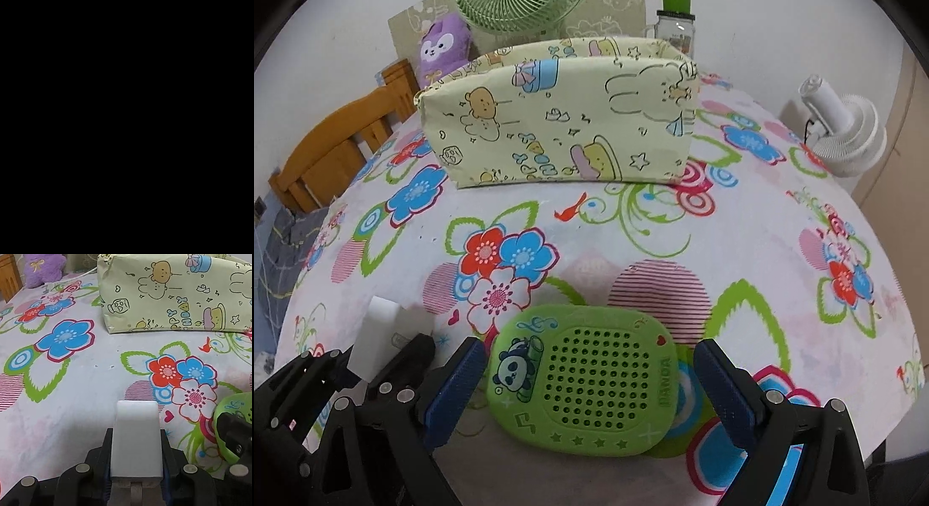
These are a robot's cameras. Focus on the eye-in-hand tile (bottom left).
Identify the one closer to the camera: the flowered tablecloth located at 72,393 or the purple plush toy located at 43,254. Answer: flowered tablecloth
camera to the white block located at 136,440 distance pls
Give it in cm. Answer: 9.0
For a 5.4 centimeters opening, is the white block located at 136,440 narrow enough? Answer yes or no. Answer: yes
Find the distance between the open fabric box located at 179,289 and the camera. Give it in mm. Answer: 168
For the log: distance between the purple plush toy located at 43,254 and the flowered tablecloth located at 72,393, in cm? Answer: 46.9
